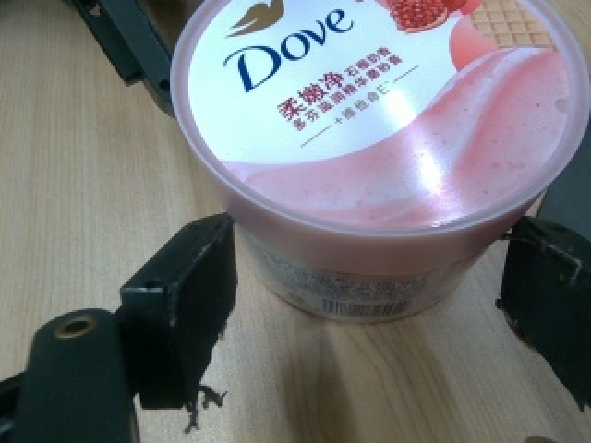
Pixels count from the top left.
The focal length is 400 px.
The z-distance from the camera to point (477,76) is 3 in.
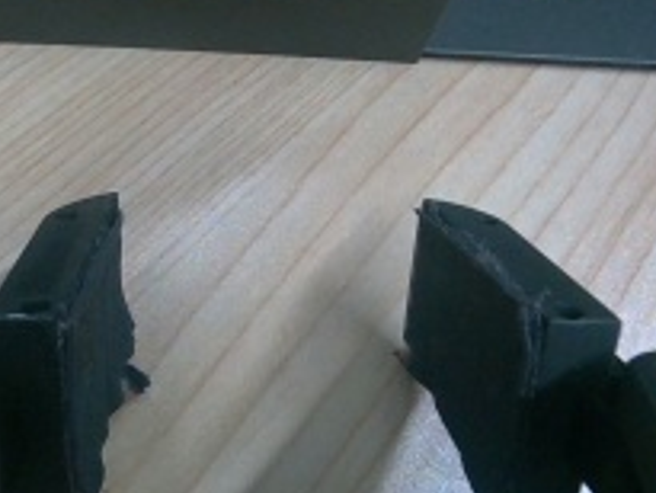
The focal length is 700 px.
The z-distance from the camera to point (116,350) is 3 in.
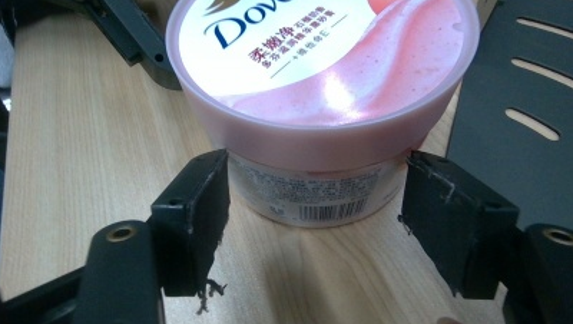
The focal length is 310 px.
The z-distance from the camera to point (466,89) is 7 in.
